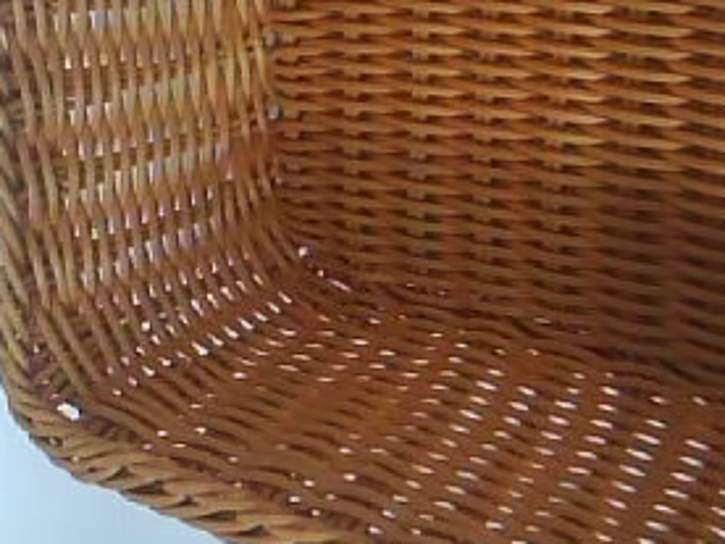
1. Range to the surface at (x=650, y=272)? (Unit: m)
Roughly 0.320 metres.
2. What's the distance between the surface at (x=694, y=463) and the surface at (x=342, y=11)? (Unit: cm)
Looks like 15.0 centimetres.
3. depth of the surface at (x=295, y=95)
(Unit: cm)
37.8 centimetres from the camera.
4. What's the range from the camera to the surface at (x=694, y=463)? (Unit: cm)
Estimated at 30.3 centimetres.
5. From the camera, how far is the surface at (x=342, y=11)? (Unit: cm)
The camera is 36.0 centimetres from the surface at (x=342, y=11).
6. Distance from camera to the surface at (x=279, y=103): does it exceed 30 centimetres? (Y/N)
Y.
